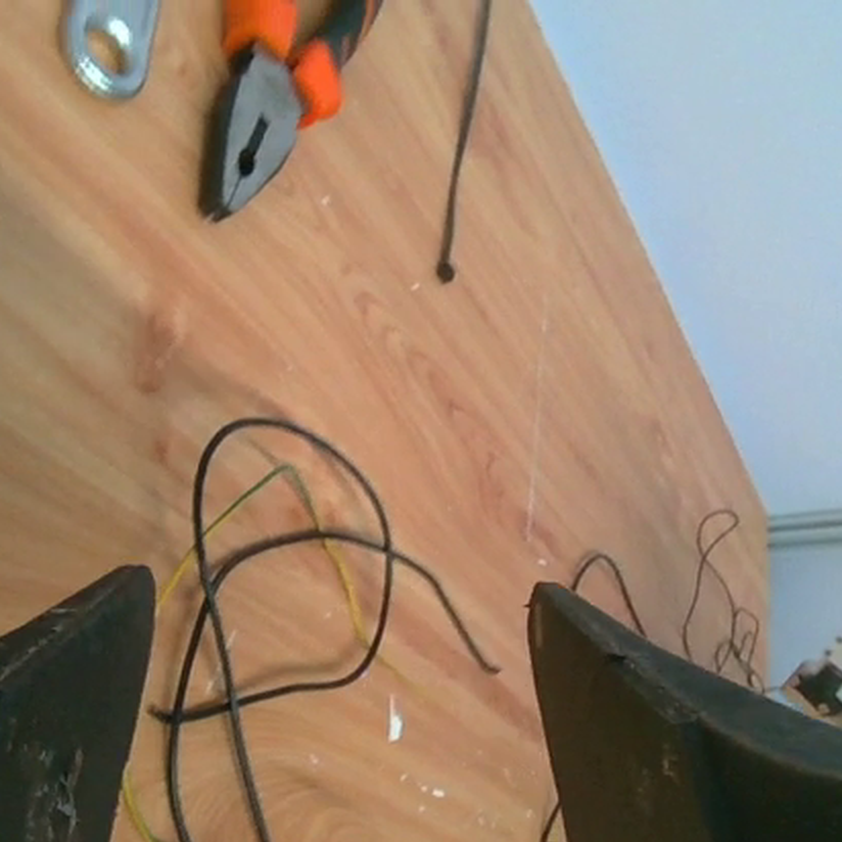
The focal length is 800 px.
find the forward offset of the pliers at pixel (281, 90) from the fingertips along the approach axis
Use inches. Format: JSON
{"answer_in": 8.1}
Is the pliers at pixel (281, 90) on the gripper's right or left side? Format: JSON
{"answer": "left"}
